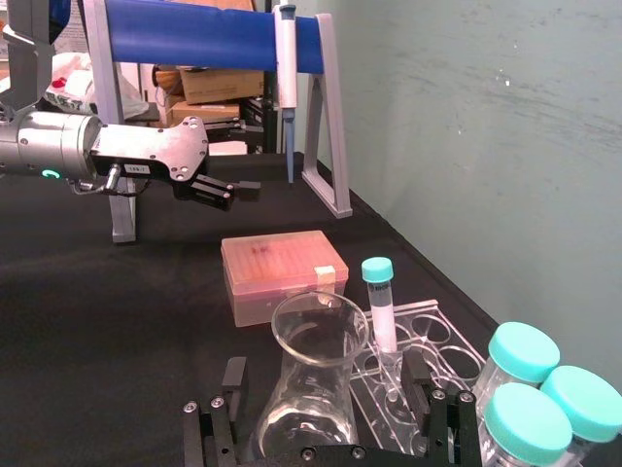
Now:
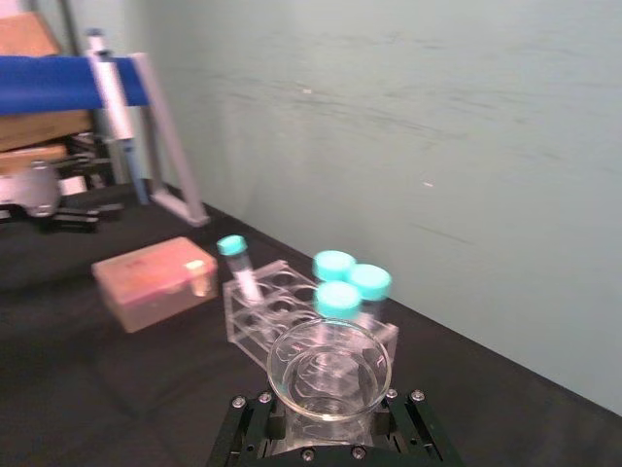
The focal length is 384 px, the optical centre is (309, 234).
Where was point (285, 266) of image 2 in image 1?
[434, 307]
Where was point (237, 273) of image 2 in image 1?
[374, 308]
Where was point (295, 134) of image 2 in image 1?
[477, 134]
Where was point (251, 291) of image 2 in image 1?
[384, 334]
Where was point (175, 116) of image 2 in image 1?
[345, 92]
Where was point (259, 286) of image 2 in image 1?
[396, 328]
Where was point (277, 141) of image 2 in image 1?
[451, 138]
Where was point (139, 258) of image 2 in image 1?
[268, 244]
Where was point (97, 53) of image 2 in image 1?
[281, 10]
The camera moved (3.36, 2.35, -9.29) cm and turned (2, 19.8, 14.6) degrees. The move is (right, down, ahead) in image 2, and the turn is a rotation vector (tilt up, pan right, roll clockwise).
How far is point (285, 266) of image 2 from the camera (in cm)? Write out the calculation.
Same point in image 1: (434, 307)
Lens distortion: small
Corrected for the turn = (434, 307) rotated by (-2, -19.8, -14.6) degrees = (314, 301)
Disparity in y = 301 − 266 = 35 px
Pixels from centre = 301 − 234 = 67 px
Depth = (focal length × move down − pixels from centre × move ahead) / disparity = (384 × 2.35 − 67 × (-9.29)) / 35 = (902.4 − (-622.43)) / 35 = 1524.83 / 35 = 43.6 cm
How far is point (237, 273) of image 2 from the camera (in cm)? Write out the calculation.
Same point in image 1: (374, 308)
Lens distortion: small
Corrected for the turn = (374, 308) rotated by (-2, -19.8, -14.6) degrees = (260, 320)
Disparity in y = 320 − 273 = 47 px
Pixels from centre = 320 − 234 = 86 px
Depth = (focal length × move down − pixels from centre × move ahead) / disparity = (384 × 2.35 − 86 × (-9.29)) / 47 = (902.4 − (-798.94)) / 47 = 1701.34 / 47 = 36.2 cm
